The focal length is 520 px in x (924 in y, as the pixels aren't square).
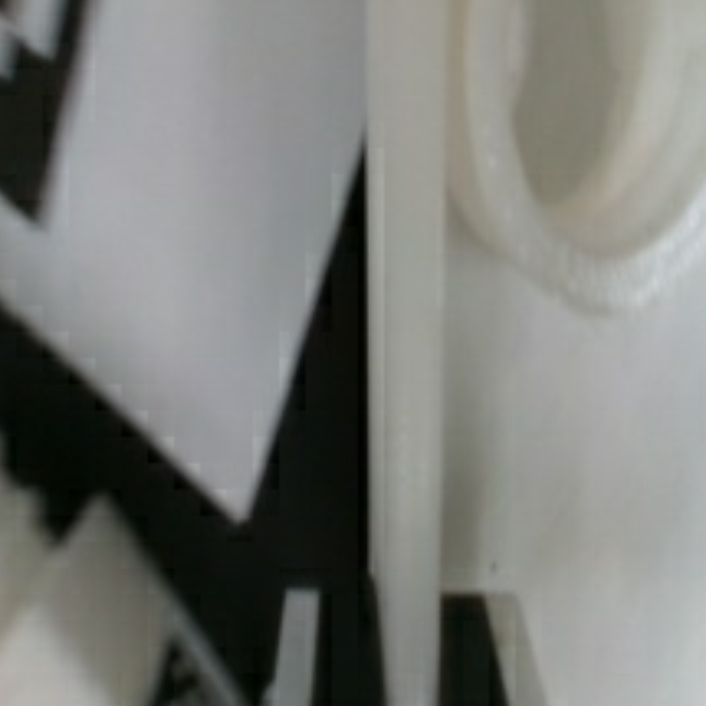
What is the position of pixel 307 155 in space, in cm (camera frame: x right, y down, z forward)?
(-1.0, -2.4, 11.0)

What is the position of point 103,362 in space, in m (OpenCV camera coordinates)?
(-0.054, 0.001, 0.114)

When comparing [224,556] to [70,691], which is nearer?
[70,691]

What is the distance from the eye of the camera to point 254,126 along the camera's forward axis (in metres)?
0.11

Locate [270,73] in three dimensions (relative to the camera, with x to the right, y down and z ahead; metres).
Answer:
(-0.017, -0.033, 0.108)

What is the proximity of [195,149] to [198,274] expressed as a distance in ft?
0.05

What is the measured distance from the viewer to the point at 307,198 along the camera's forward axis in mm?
111

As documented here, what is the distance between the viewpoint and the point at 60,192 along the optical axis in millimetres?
108

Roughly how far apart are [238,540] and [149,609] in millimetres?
20

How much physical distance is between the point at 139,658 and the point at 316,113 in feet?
0.24

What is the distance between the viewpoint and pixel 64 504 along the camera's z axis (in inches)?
4.60

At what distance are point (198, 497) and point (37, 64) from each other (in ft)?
0.20

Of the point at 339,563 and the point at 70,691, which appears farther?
the point at 339,563

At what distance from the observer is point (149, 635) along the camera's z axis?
11.3 centimetres

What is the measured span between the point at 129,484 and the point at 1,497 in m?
0.02

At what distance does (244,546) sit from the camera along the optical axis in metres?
0.12

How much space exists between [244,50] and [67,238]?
43 mm

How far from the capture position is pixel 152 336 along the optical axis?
0.373ft

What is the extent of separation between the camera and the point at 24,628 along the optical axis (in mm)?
98

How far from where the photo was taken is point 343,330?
116 millimetres
